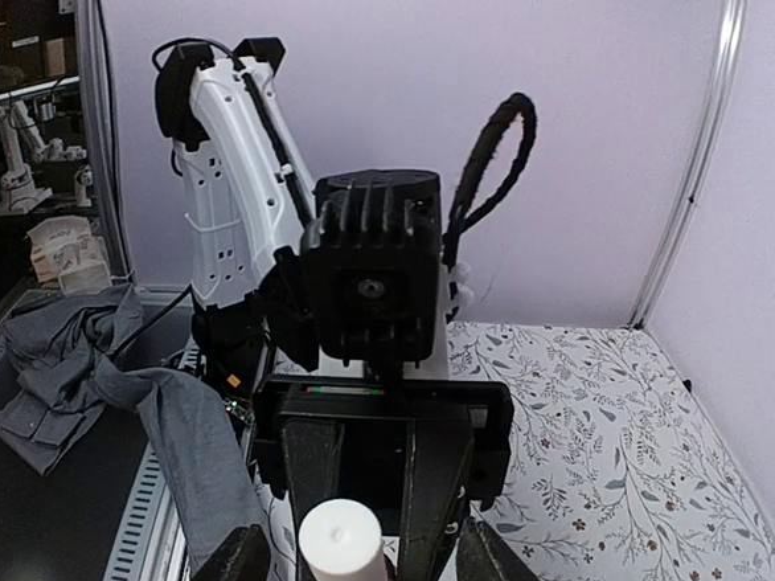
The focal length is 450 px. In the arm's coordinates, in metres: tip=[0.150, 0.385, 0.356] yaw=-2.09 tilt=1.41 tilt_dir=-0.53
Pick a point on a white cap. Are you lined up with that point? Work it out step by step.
White cap: at (341, 545)
Where the gripper would land if it went straight down: (359, 545)
Gap right in the image ~ -0.005 m
Gap up in the image ~ -0.011 m
Image right, in the arm's axes = (cos(yaw), sin(yaw)) = (cos(-2.09), sin(-2.09)) = (-0.496, -0.868)
Image up, in the arm's axes = (-sin(yaw), cos(yaw)) = (0.868, -0.496)
Move = gap right * image right + gap up * image up = -0.005 * (-0.496, -0.868) + (-0.011) * (0.868, -0.496) = (-0.007, 0.010) m
New position = tip + move = (0.150, 0.385) + (-0.007, 0.010) = (0.143, 0.395) m
Length of the move = sqrt((-0.007)**2 + 0.010**2) = 0.012 m
Lined up (within 0.02 m)? 0.012 < 0.02, so yes
